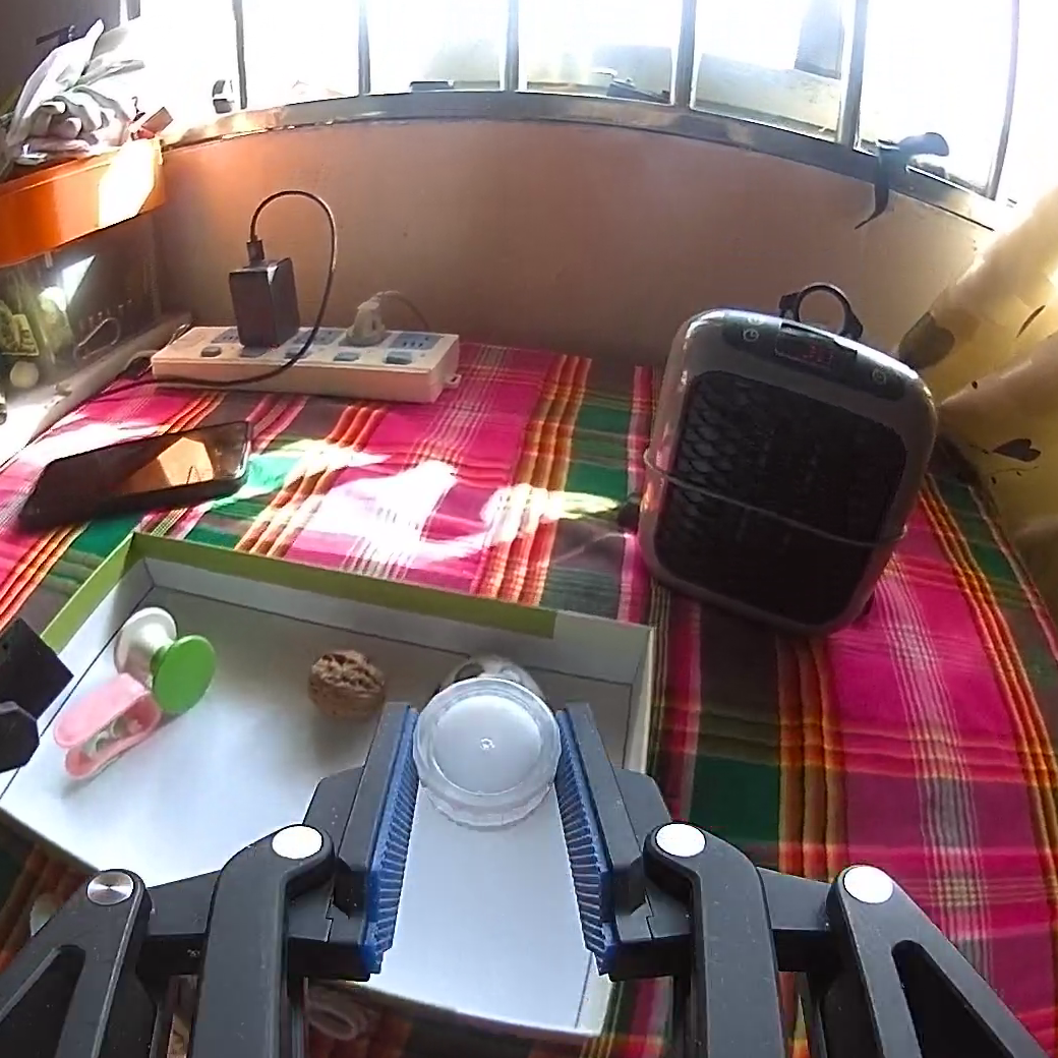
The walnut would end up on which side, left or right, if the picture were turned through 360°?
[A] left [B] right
[A] left
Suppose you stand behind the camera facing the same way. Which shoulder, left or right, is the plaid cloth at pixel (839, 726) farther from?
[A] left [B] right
[A] left
